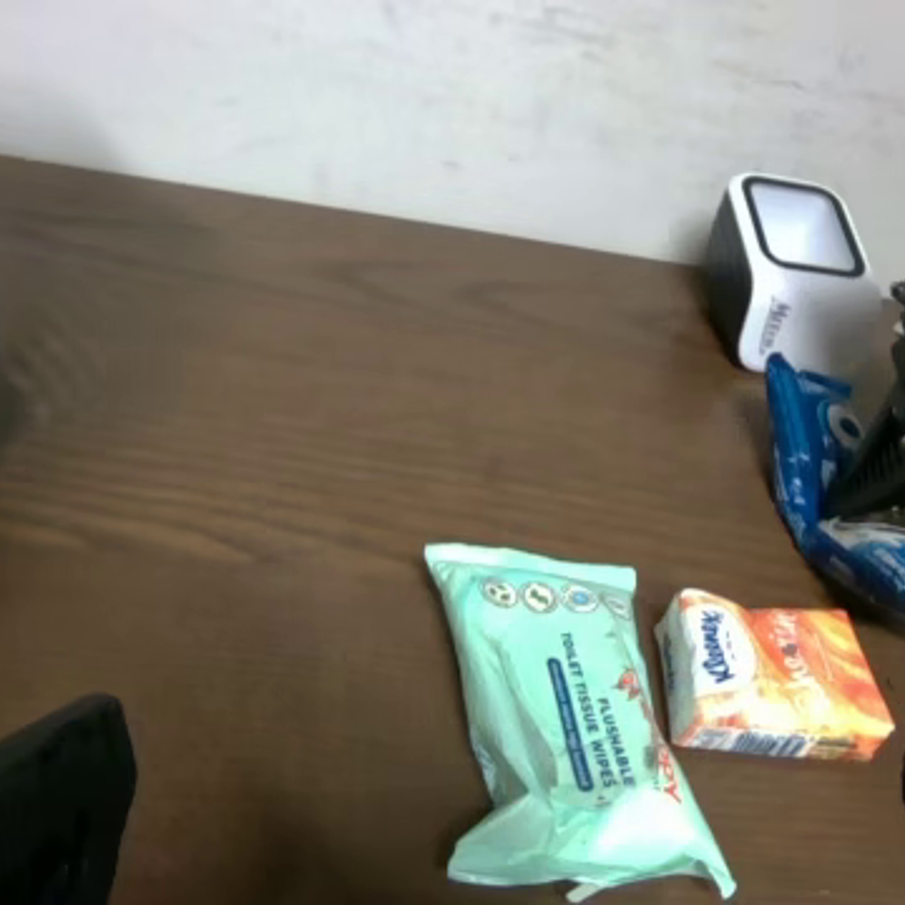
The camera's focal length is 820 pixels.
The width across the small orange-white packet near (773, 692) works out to 2.1 inches.
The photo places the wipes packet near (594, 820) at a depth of 9.1 inches.
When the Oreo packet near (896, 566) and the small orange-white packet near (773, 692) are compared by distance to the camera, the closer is the small orange-white packet.
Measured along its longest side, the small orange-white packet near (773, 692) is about 2.9 inches.
